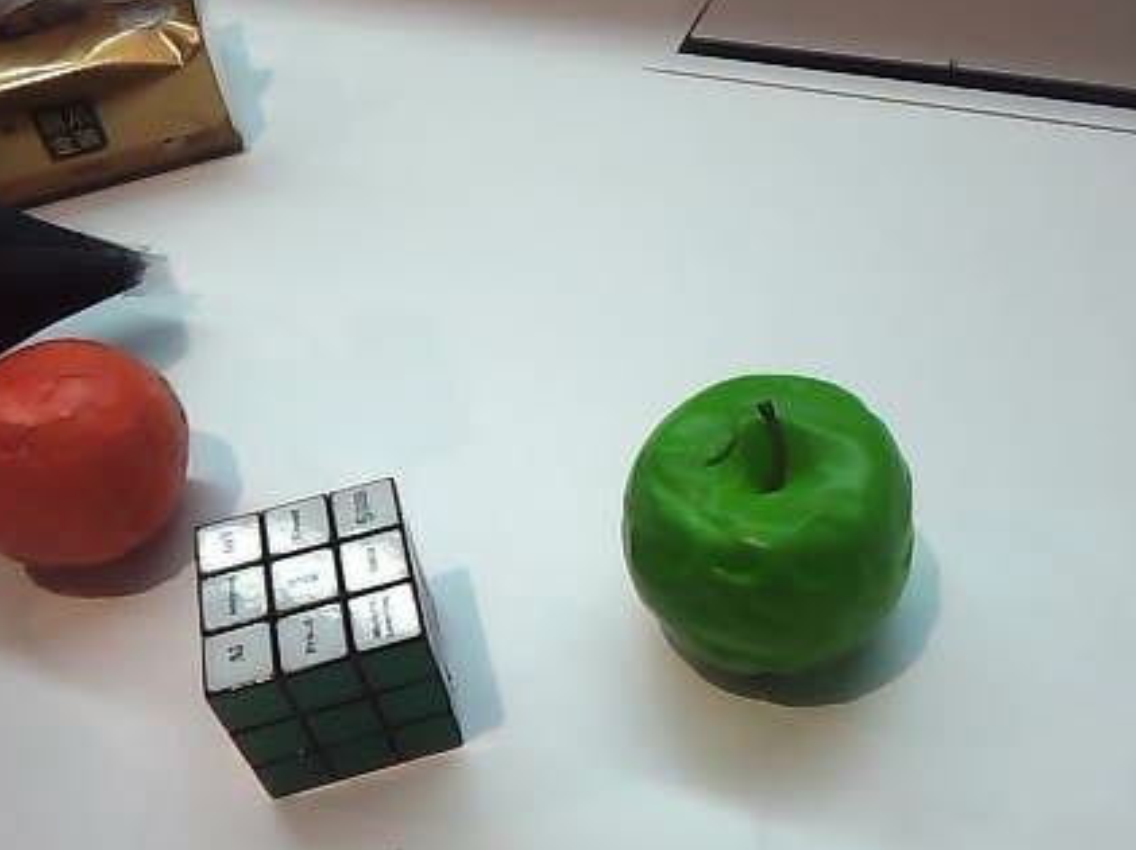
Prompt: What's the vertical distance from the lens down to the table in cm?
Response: 31.7cm

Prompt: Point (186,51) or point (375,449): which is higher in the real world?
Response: point (186,51)

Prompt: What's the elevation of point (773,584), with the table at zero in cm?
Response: 5.8cm

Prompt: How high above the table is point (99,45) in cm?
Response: 5.9cm

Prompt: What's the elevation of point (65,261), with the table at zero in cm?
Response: 4.5cm

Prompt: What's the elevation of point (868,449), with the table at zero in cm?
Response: 6.8cm

